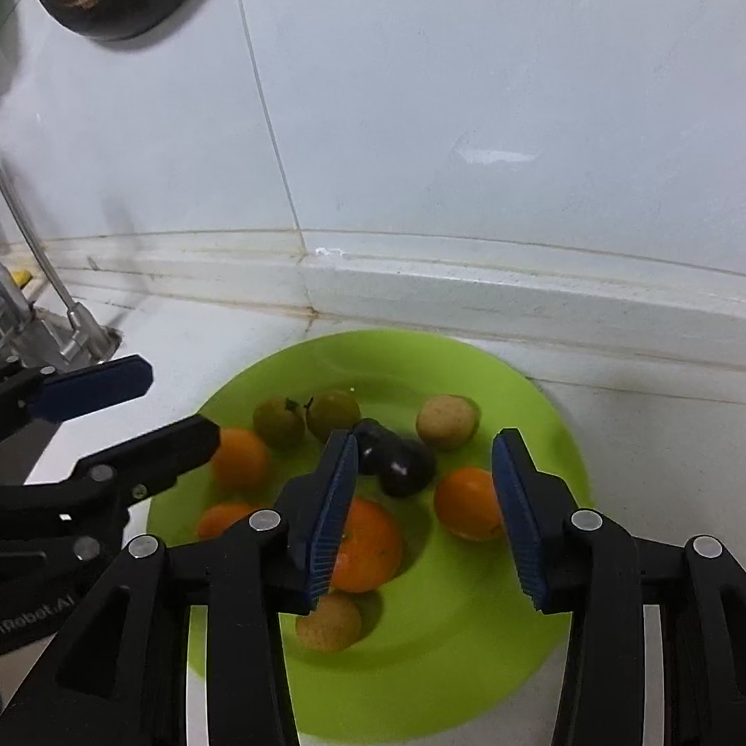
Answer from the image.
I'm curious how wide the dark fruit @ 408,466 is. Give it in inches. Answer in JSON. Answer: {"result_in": 1.0}
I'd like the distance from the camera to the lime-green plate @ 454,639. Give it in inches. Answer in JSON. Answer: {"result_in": 5.2}
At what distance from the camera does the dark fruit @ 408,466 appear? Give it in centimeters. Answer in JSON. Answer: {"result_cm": 18.1}
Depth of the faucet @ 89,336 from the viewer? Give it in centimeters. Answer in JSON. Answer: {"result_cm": 29.5}
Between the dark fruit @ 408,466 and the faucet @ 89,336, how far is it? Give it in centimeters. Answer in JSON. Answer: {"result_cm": 32.3}
